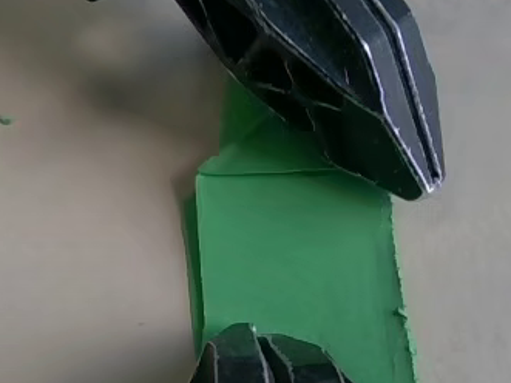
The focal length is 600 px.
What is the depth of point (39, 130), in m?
0.12
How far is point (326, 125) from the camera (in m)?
0.11
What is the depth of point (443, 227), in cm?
11.4
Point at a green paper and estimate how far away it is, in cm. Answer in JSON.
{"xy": [292, 255], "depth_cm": 11.3}
